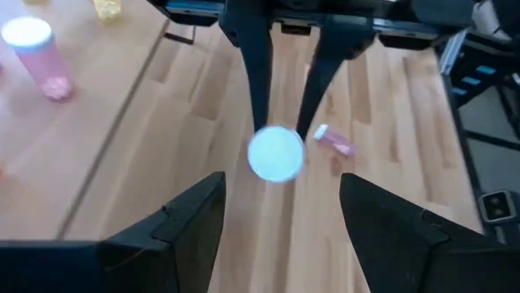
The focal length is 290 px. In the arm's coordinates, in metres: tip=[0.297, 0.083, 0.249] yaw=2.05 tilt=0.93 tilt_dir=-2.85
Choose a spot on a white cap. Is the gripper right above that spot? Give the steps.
White cap: at (275, 153)
Spot straight below the gripper: (218, 272)
Error right in the picture ≈ -0.001 m
Error up in the picture ≈ 0.021 m
Picture right, in the arm's axes = (cos(yaw), sin(yaw)) = (cos(2.05), sin(2.05)) = (-0.461, 0.887)
Picture up, in the arm's axes = (-sin(yaw), cos(yaw)) = (-0.887, -0.461)
Move = error right · picture right + error up · picture up = -0.001 · (-0.461, 0.887) + 0.021 · (-0.887, -0.461) = (-0.018, -0.011) m
Target = tip + move = (0.297, 0.083) + (-0.018, -0.011) = (0.279, 0.072) m
Distance to move = √((-0.018)² + (-0.011)²) = 0.021 m
Lined up (within 0.02 m)? 0.021 ≥ 0.02, so no
